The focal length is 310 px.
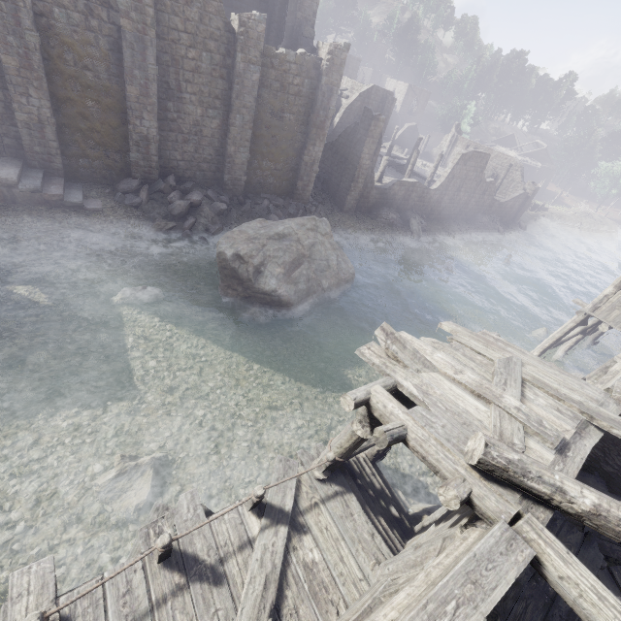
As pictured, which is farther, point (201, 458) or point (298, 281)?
point (298, 281)

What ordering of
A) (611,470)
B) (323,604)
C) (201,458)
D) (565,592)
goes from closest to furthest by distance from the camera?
(565,592) → (323,604) → (201,458) → (611,470)

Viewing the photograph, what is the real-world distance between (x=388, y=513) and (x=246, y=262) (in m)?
9.95

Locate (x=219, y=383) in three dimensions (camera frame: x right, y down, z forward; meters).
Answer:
(-3.18, 2.57, 10.88)

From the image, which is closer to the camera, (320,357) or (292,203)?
(320,357)

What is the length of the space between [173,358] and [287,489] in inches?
275

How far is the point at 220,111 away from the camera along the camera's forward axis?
1709 cm

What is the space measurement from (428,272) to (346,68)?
133 ft

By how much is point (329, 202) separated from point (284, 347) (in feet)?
55.4

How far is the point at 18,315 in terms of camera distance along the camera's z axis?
10523mm

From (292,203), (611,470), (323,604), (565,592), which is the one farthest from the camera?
(292,203)

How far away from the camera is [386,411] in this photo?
4965mm

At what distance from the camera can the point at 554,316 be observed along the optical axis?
24.5 m

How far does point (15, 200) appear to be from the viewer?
13742 millimetres

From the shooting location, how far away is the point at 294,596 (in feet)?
16.2

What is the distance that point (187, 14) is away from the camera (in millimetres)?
14094

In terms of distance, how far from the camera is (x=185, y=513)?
18.0ft

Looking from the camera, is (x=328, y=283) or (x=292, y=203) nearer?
(x=328, y=283)

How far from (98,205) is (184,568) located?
651 inches

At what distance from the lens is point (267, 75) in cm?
1698

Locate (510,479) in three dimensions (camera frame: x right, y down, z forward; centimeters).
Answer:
(244, 206, 378)

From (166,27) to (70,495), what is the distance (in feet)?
60.5

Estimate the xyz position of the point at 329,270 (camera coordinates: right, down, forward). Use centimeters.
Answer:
(102, -217, 1670)
